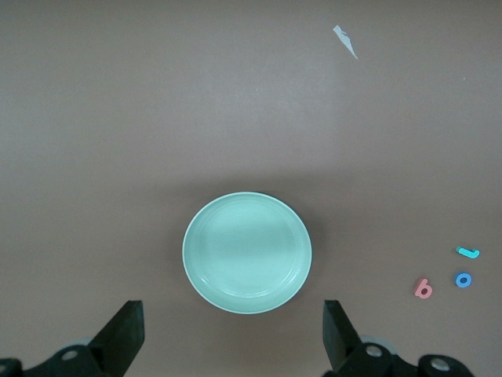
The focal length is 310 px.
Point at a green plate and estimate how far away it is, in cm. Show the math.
Pixel: (248, 249)
Endpoints: (183, 252), (311, 252)
Apparent size = 311 - 183 = 128 px
Physical size ≈ 19.7 cm
Depth = focal length × physical size / apparent size = 310 × 19.7 / 128 = 47.7 cm
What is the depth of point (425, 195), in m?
0.470
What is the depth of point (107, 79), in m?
0.445
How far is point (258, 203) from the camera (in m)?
0.469
